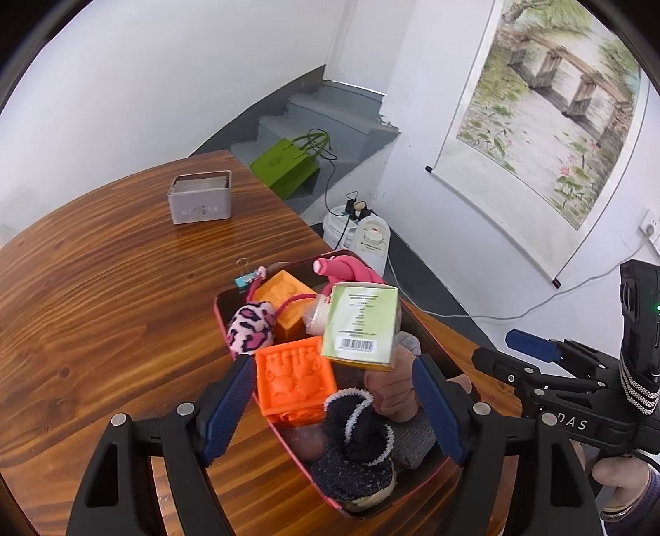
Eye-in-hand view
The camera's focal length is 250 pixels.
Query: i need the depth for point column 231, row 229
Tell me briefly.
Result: In camera coordinates, point column 231, row 229 has a depth of 0.383m.
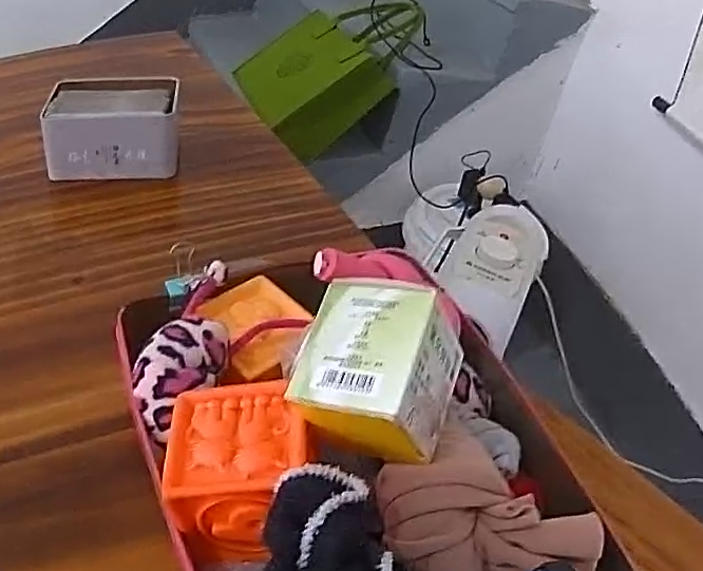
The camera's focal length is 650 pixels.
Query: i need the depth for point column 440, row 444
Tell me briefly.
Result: In camera coordinates, point column 440, row 444 has a depth of 0.246m.
